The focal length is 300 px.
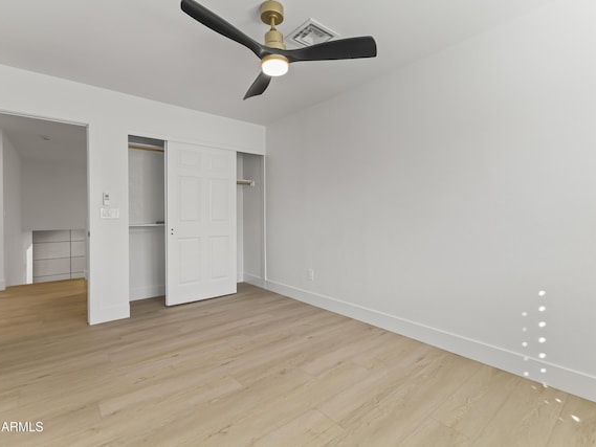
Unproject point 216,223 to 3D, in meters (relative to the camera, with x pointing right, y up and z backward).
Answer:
(-1.13, 0.00, -4.26)

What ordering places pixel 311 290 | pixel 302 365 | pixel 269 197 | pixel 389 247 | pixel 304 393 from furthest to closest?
pixel 269 197 > pixel 311 290 > pixel 389 247 > pixel 302 365 > pixel 304 393

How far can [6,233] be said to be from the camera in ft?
16.7

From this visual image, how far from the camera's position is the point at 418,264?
2769 millimetres

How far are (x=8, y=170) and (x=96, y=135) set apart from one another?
10.7ft

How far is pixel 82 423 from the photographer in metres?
1.70

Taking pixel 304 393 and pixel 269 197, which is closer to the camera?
pixel 304 393

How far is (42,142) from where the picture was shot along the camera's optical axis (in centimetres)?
532

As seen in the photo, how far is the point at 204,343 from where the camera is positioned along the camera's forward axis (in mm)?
2730

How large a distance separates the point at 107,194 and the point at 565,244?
4.10 meters

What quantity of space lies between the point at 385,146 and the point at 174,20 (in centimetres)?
206

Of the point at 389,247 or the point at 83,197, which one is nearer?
the point at 389,247

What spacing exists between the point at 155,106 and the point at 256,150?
4.74 ft

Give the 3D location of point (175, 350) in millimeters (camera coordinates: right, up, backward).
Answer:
(-1040, -1078, -2613)

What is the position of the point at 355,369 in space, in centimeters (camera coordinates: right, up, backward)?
(43, -109, -227)

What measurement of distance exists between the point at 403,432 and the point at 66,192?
26.8 feet

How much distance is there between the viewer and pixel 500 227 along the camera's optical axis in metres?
2.25

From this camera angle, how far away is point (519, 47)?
7.02 feet

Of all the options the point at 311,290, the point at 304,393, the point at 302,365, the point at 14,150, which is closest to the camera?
the point at 304,393

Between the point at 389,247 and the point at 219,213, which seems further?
the point at 219,213

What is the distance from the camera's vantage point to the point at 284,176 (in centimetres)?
434

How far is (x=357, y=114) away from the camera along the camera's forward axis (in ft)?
10.7

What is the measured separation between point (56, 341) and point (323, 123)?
11.5 ft
